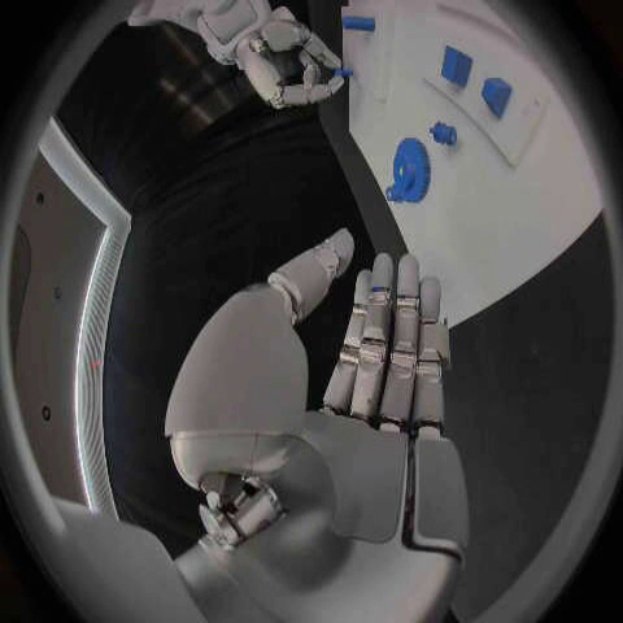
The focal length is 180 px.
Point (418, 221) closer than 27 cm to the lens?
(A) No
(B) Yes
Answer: (B)
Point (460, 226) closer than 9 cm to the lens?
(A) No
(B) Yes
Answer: (A)
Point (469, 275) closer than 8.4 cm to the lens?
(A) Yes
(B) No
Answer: (B)
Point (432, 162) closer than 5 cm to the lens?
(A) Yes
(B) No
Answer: (B)
